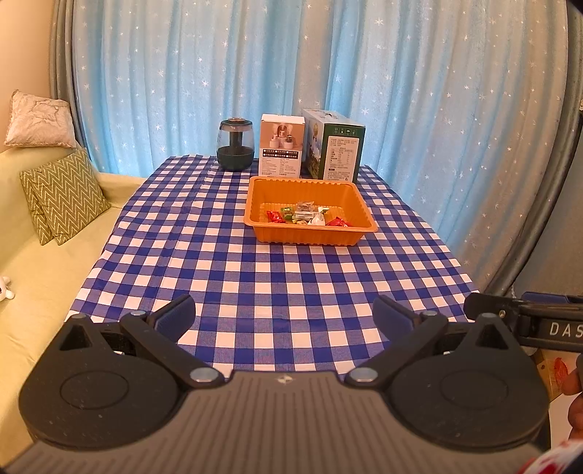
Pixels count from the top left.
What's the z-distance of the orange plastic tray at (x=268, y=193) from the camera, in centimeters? 69.4
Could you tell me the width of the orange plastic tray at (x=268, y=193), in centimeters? 27.5
